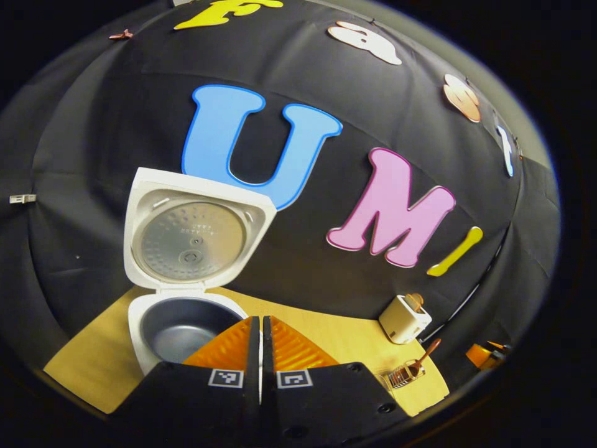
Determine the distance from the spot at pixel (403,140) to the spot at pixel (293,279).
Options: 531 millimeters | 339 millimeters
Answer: 531 millimeters
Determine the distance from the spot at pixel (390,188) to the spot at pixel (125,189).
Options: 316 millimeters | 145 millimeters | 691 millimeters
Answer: 691 millimeters
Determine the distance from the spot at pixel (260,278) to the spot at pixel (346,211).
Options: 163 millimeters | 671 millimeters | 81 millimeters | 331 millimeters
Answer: 331 millimeters
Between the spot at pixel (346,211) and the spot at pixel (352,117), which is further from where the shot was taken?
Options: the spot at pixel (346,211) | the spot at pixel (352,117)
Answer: the spot at pixel (346,211)
